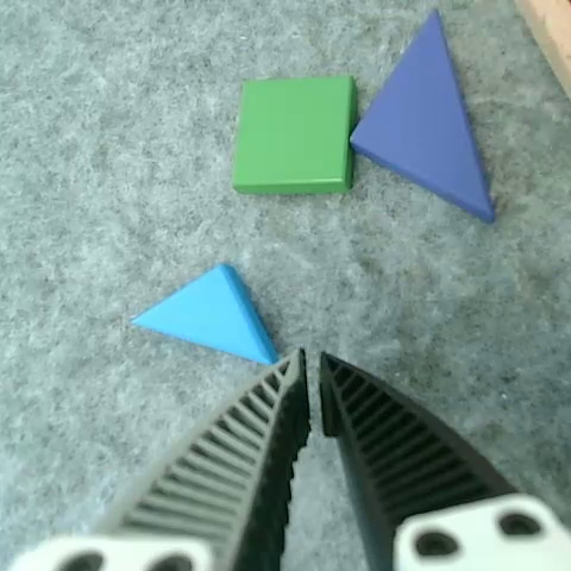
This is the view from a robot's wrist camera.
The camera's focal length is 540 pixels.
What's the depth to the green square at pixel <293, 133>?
Around 16.1 centimeters.
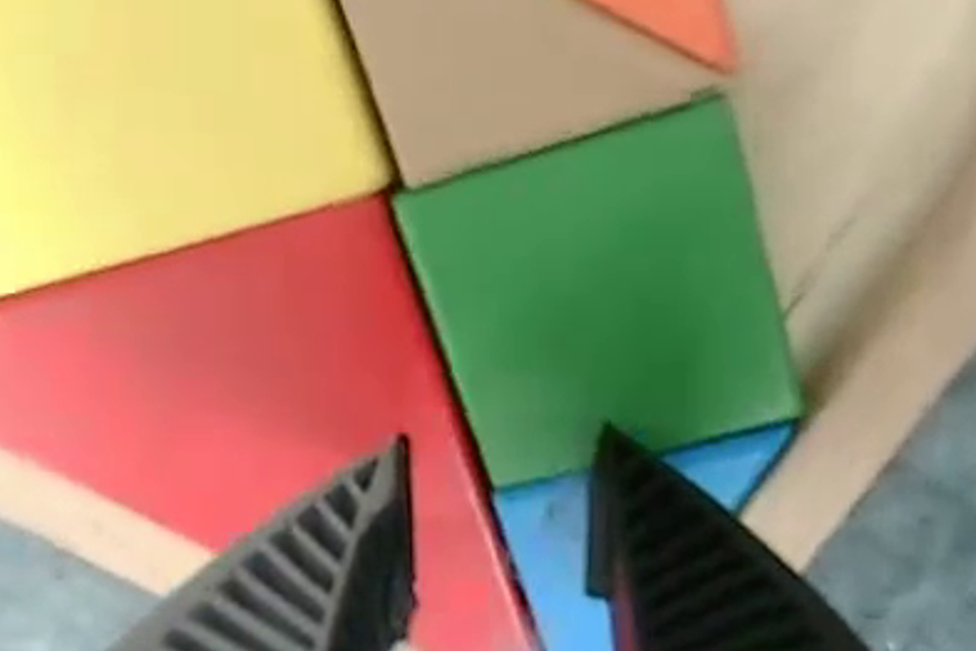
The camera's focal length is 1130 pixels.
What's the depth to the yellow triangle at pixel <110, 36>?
Around 10.5 centimeters.
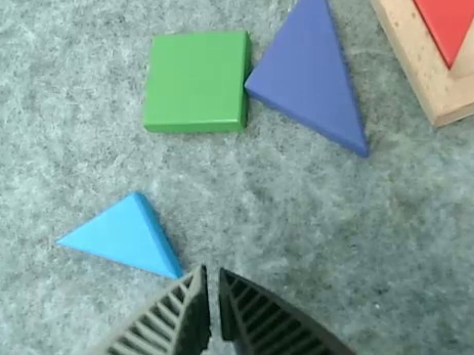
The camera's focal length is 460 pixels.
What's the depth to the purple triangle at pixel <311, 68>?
Around 16.5 centimeters.
